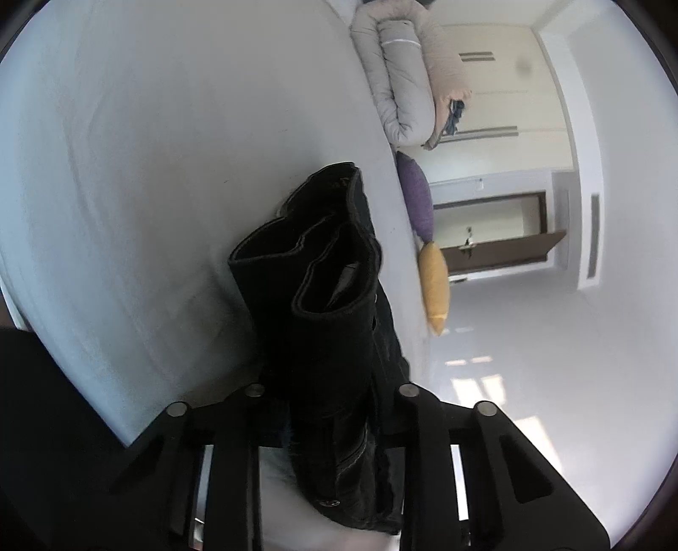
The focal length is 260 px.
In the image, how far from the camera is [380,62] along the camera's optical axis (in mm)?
753

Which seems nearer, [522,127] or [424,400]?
[424,400]

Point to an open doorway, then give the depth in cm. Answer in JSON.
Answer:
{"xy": [492, 246], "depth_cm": 238.1}

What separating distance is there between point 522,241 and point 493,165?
0.882 metres

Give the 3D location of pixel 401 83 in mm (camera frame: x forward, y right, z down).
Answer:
(765, 275, -722)

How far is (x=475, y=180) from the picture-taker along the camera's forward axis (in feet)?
7.959

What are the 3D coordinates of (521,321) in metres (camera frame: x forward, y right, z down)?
(2.094, 1.955, 0.469)

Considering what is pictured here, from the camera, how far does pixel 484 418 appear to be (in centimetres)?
6.1

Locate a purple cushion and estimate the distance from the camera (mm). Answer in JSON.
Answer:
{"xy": [418, 195], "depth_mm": 1087}

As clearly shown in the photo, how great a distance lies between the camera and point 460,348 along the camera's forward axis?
2115 mm

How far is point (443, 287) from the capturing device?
1.096 metres

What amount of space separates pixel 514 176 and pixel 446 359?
2.159 metres

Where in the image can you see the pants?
(322,297)

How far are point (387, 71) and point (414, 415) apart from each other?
3.613 ft

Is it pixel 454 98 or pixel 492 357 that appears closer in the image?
pixel 454 98

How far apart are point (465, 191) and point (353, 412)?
3.151 meters

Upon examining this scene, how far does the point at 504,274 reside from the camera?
116.19 inches

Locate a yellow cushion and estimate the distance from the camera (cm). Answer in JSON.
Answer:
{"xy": [434, 288], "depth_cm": 109.5}

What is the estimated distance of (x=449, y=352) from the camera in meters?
2.124

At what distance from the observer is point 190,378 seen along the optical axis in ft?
0.274

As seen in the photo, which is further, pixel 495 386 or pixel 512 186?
pixel 512 186
